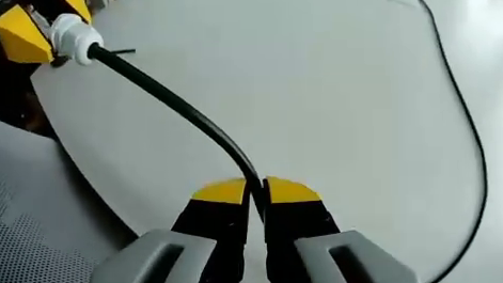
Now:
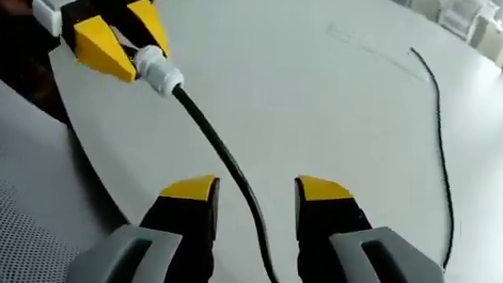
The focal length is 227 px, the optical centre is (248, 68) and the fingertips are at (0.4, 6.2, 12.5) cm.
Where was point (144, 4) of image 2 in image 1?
out of view
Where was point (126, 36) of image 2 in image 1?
[45, 16]
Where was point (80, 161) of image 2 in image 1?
[72, 173]
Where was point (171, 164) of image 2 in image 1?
[156, 153]
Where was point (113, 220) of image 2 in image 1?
[113, 226]
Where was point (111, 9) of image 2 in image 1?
out of view
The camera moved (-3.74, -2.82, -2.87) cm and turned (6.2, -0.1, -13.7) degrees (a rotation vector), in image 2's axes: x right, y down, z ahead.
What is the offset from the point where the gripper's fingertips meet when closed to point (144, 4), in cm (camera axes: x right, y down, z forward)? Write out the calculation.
Same point in image 1: out of view, so can't triangulate
Depth by eye ≈ 14.2 cm
Right of the camera ≈ -7.2 cm
Down from the camera ≈ -4.5 cm
Offset = (right, down, depth) − fingertips = (-7.2, -4.5, 14.2) − (0.4, 6.2, 12.5) = (-7.6, -10.7, 1.7) cm
Between the fingers? no
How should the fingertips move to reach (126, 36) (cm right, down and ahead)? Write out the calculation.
Same point in image 1: (45, 16)
Lens distortion: too large to triangulate
Depth by eye ≈ 14.0 cm
Right of the camera ≈ -8.4 cm
Down from the camera ≈ -2.2 cm
Offset = (right, down, depth) − fingertips = (-8.4, -2.2, 14.0) − (0.4, 6.2, 12.5) = (-8.8, -8.4, 1.5) cm
Between the fingers? no
